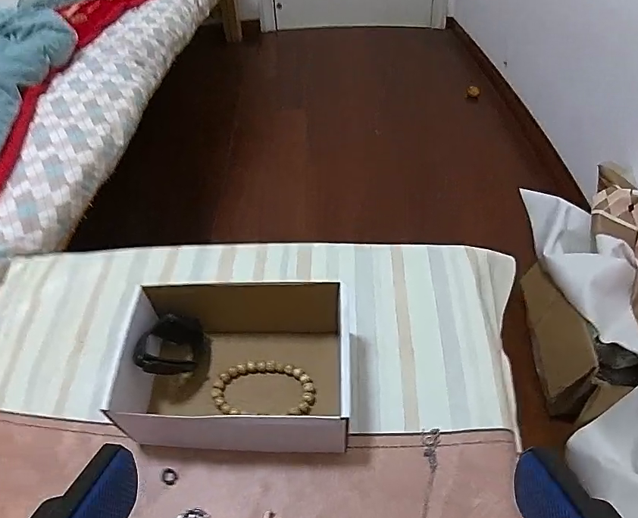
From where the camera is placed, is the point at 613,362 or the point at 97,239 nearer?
the point at 613,362

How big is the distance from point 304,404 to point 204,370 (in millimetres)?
99

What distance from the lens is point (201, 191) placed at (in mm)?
1292

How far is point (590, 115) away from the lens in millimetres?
1048

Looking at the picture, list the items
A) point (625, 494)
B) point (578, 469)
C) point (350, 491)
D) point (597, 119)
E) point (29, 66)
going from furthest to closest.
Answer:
point (597, 119) > point (29, 66) > point (578, 469) > point (625, 494) > point (350, 491)

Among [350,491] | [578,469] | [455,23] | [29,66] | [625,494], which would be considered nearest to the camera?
[350,491]

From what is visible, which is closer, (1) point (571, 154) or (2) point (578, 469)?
(2) point (578, 469)

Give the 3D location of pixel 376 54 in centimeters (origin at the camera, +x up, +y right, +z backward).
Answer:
(92.3, 25.3, -194.2)

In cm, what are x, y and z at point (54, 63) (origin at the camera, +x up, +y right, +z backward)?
(42.9, -55.2, -81.2)

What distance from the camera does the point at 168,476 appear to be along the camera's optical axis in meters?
0.337

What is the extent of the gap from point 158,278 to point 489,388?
1.157 ft

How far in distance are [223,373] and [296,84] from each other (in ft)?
5.123

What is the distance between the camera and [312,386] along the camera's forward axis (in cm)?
38.4

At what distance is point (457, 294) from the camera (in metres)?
0.454

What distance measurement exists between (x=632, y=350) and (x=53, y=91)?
115.4cm

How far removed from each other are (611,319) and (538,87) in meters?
0.961

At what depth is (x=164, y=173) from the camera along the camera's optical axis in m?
1.368

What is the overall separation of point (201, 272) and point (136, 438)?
19.6 centimetres

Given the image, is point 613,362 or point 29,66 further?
point 29,66

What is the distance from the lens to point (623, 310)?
71.5 cm

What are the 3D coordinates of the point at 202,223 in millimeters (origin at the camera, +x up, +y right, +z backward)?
(98, -304, -1201)

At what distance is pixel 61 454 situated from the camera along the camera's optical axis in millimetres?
347

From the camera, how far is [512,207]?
1.219 m
